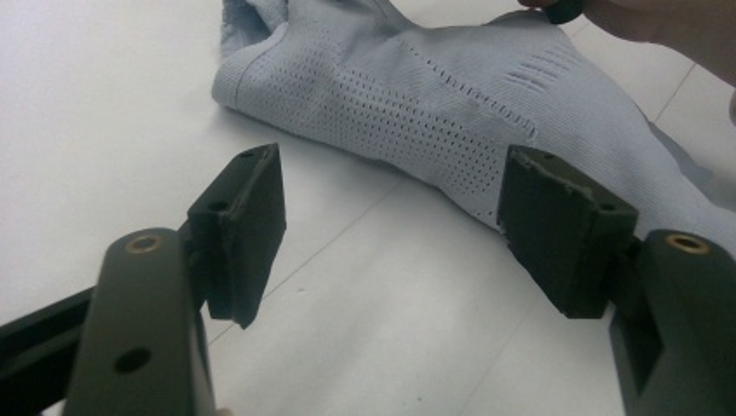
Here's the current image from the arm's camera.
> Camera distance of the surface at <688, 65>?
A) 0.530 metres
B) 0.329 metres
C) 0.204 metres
B) 0.329 metres
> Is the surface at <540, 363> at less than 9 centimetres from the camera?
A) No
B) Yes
A) No
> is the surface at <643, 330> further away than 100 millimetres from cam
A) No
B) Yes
A) No
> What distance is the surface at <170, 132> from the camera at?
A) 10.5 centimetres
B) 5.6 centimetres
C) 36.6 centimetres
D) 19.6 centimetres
D) 19.6 centimetres
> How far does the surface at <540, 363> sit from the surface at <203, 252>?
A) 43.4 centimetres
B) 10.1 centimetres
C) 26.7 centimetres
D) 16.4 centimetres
D) 16.4 centimetres
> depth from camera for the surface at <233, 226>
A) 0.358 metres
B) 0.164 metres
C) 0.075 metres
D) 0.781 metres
C) 0.075 metres
